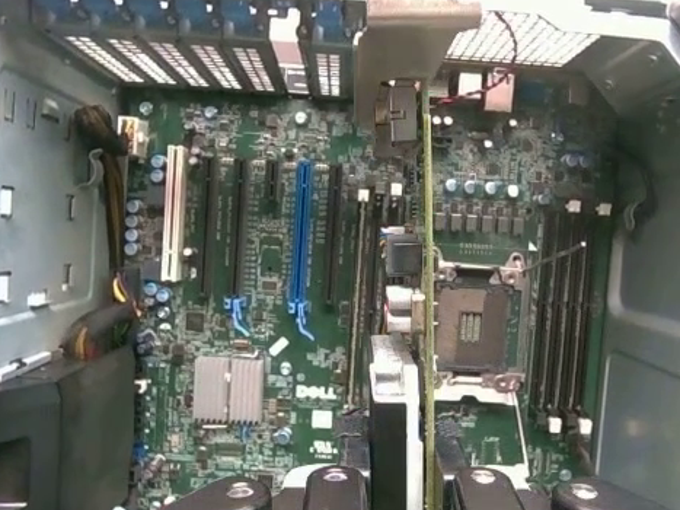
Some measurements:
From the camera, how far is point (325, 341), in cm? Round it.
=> 38
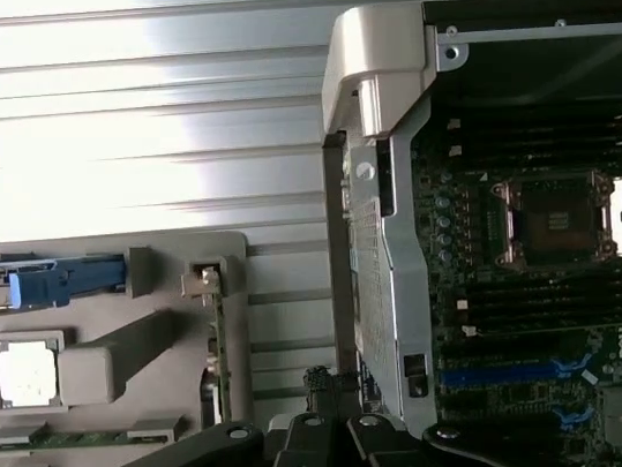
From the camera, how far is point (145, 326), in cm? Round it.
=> 30
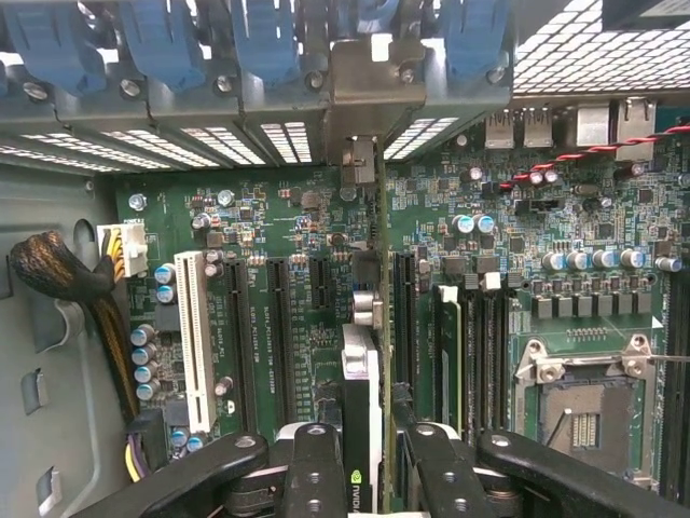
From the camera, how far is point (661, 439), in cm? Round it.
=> 23
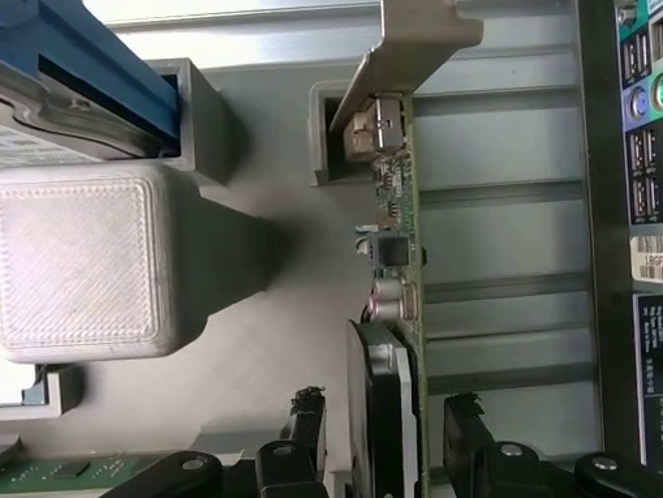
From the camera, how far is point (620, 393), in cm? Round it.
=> 20
